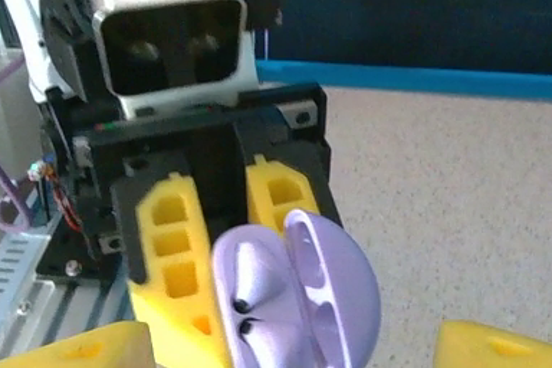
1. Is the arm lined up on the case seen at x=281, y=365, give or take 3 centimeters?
Nope.
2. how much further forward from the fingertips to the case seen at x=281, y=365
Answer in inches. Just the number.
1.4
